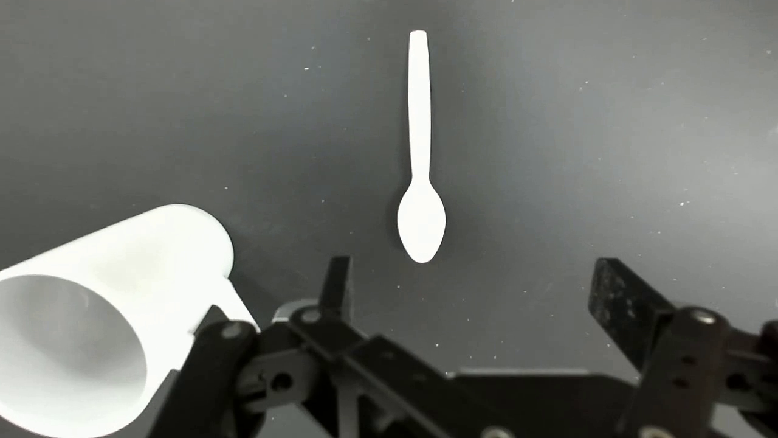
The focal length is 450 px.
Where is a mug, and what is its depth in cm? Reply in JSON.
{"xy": [152, 255], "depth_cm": 22.5}
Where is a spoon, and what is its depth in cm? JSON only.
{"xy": [419, 146], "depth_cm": 28.7}
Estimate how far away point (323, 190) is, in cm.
30.2
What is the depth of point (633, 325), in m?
0.134
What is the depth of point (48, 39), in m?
0.275
